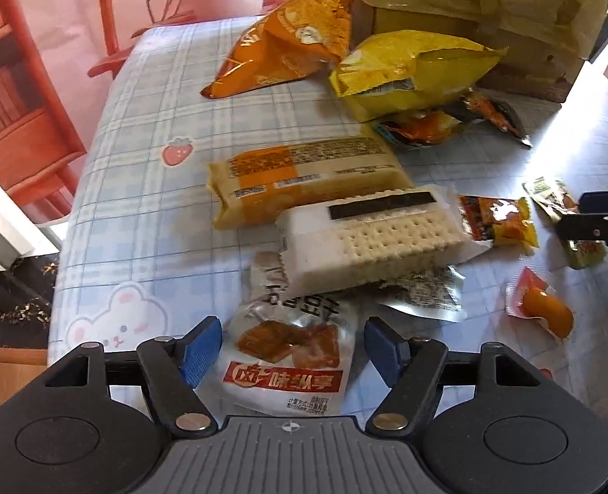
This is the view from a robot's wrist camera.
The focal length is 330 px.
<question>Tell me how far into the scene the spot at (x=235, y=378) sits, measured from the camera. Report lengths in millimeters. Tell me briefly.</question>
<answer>147 mm, roughly.</answer>
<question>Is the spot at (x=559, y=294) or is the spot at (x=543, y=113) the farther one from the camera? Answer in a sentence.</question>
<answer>It would be the spot at (x=543, y=113).</answer>
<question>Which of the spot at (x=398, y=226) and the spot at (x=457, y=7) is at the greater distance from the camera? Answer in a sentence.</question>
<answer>I think the spot at (x=457, y=7).</answer>
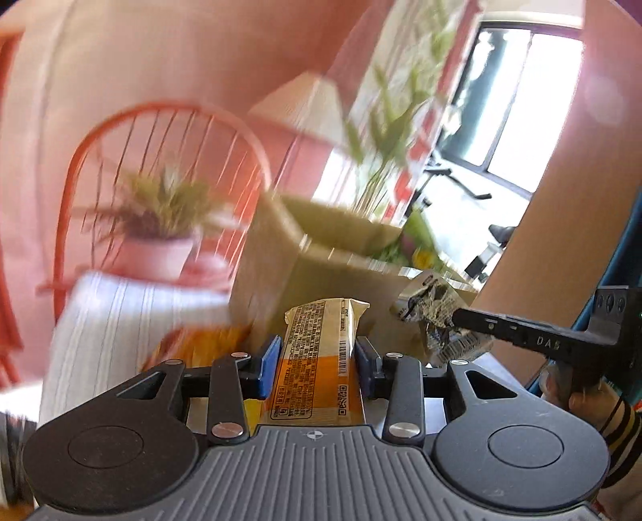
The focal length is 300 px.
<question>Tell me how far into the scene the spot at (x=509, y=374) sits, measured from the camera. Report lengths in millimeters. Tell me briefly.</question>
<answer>633 mm, roughly.</answer>
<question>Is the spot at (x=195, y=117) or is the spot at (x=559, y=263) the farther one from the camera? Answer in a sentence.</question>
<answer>It would be the spot at (x=559, y=263).</answer>
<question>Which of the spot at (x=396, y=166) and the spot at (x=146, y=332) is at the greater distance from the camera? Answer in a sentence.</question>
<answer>I think the spot at (x=396, y=166).</answer>
